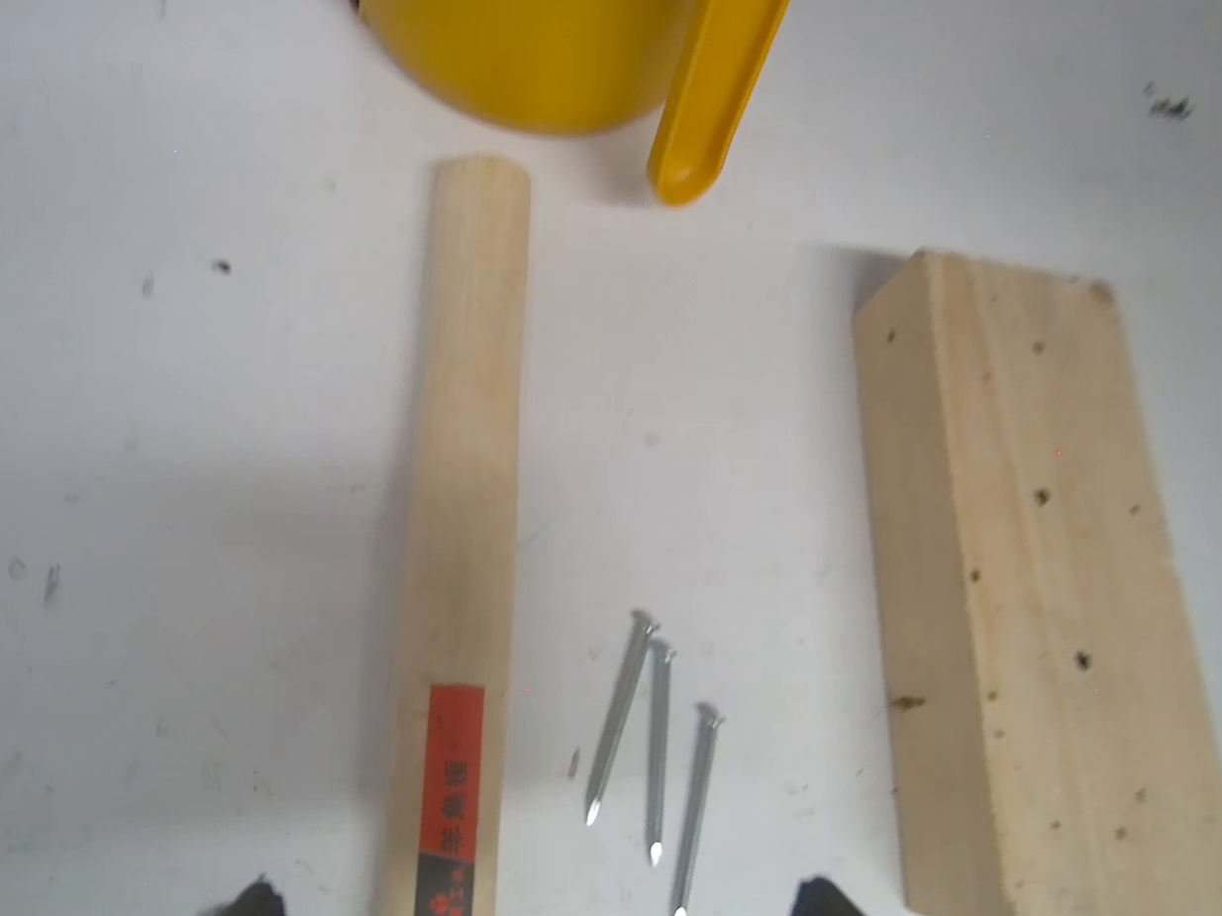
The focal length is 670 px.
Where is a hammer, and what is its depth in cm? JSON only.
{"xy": [464, 528], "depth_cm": 19.7}
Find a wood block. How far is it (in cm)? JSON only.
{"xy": [1028, 590], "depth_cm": 20.0}
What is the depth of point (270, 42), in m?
0.259
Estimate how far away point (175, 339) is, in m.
0.219
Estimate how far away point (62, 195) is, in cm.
22.6
